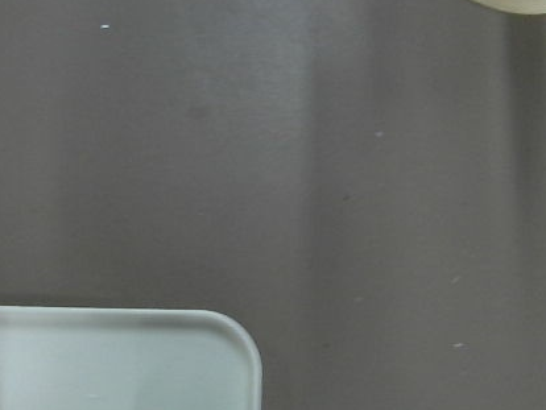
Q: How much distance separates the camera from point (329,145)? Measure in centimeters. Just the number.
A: 37.2
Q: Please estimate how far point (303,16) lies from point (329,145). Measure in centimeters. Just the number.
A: 8.5
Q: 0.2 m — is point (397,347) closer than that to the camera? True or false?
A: False
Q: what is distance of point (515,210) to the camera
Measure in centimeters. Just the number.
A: 37.1
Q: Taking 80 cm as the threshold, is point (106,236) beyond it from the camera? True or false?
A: False
